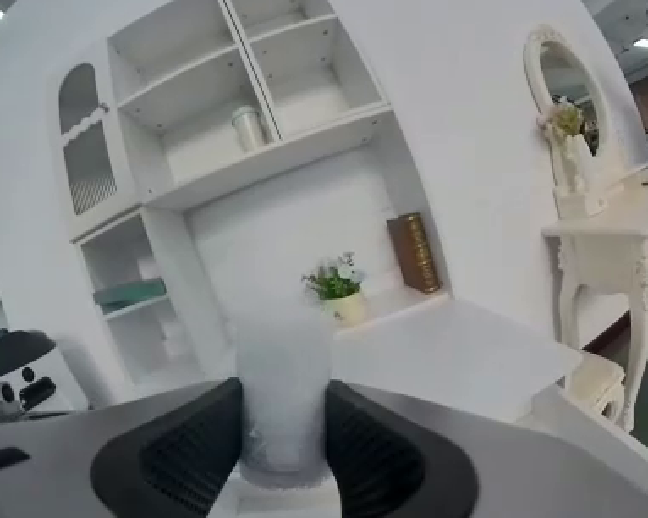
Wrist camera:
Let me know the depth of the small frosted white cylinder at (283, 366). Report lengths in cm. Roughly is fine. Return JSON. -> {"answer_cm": 10}
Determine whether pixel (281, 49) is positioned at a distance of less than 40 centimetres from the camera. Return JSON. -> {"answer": false}
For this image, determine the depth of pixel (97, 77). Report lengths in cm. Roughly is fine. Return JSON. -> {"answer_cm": 49}
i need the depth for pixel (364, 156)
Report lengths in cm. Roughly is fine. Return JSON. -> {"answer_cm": 80}
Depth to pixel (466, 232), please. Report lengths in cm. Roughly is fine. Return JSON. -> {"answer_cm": 87}
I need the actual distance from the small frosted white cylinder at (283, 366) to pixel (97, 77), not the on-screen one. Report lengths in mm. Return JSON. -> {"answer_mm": 971}
